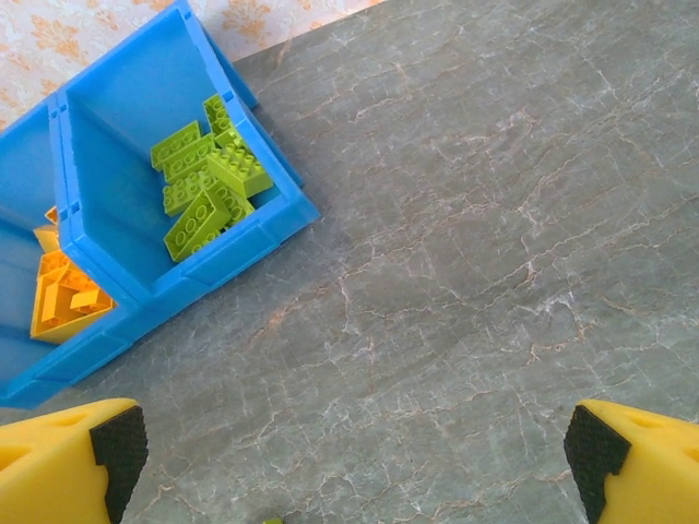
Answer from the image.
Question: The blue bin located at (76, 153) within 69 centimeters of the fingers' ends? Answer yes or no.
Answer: yes

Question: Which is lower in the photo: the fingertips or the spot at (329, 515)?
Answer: the spot at (329, 515)

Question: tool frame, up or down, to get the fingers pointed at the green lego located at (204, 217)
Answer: down

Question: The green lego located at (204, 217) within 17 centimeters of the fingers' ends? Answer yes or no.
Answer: no

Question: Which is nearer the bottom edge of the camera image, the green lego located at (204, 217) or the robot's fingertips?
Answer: the robot's fingertips

